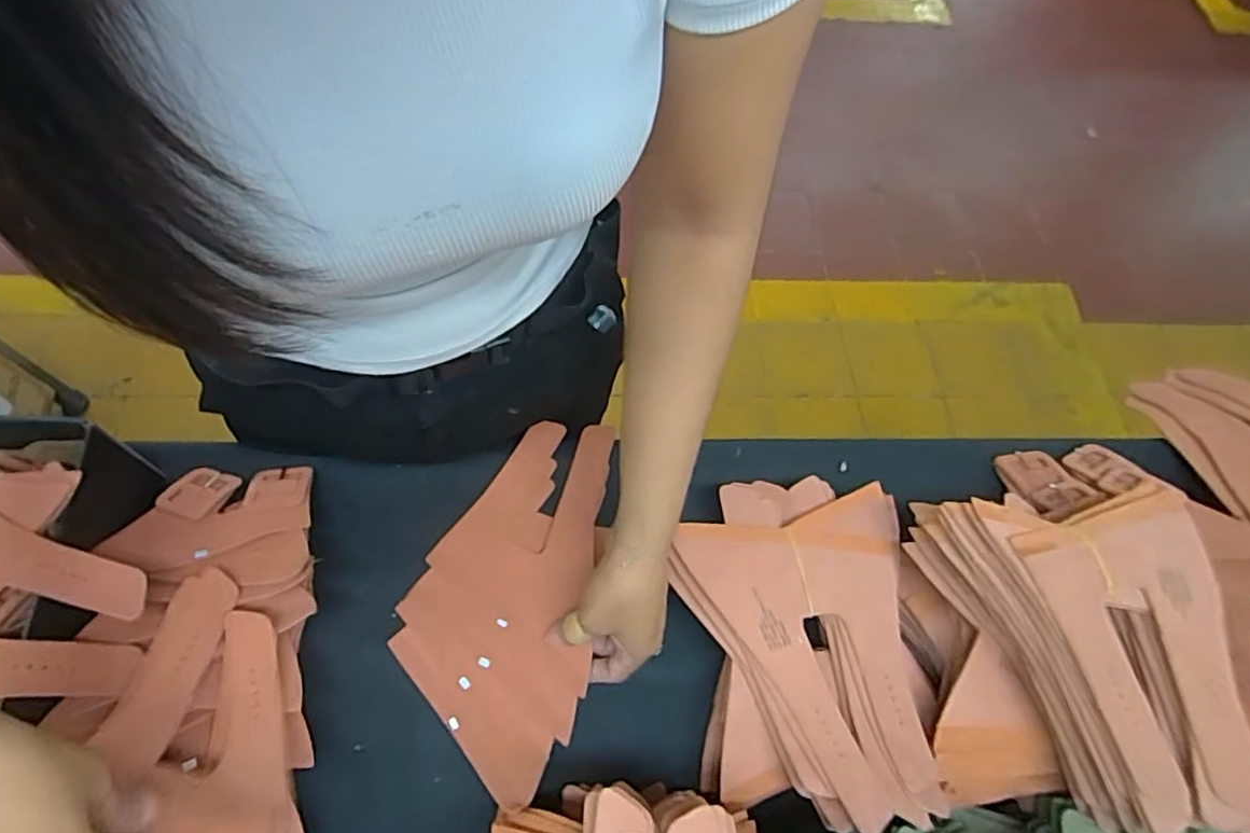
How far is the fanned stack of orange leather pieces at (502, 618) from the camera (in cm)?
51.1
